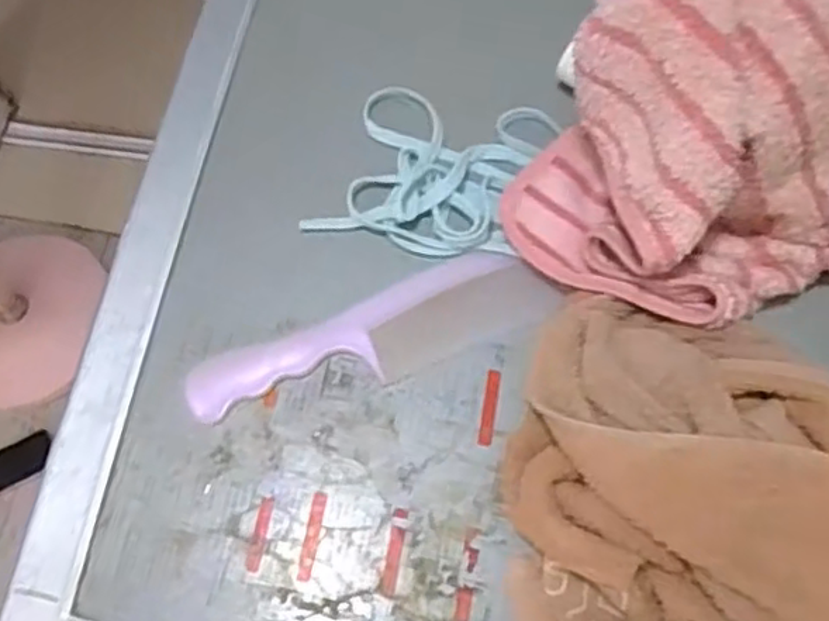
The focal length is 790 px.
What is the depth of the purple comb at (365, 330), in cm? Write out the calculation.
Edges: (192, 414), (538, 272)
Actual size ≈ 20.2 cm
Apparent size = √((538 - 192)² + (414 - 272)²) = 374 px
Distance = focal length × actual size / apparent size = 790 × 20.2 / 374 = 42.7 cm
